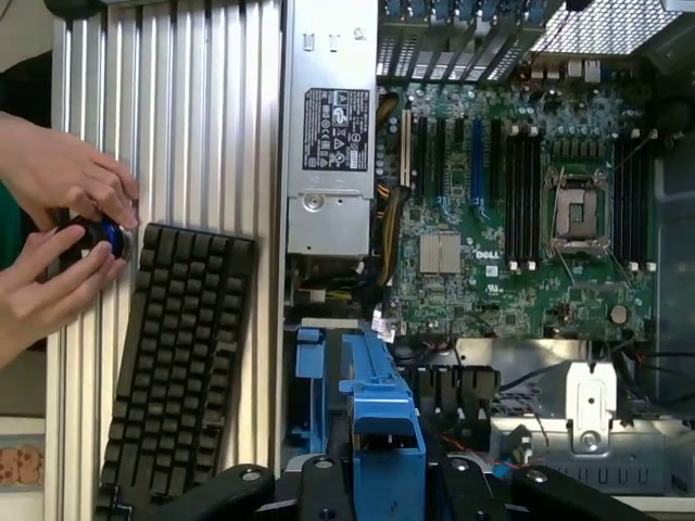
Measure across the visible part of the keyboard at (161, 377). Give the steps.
True size: about 12.1 cm
Edges: (119, 370), (229, 389)
Size in pixels = sqrt((229 - 119)^2 + (389 - 370)^2) = 112 px
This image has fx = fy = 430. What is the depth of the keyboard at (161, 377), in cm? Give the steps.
Distance = focal length * true size / size in pixels = 430 * 12.1 / 112 = 46.5 cm
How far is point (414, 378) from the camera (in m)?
0.42
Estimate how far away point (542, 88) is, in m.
0.48
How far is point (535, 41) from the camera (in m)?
0.40
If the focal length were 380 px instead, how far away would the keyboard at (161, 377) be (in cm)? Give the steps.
Distance = focal length * true size / size in pixels = 380 * 12.1 / 112 = 41.1 cm
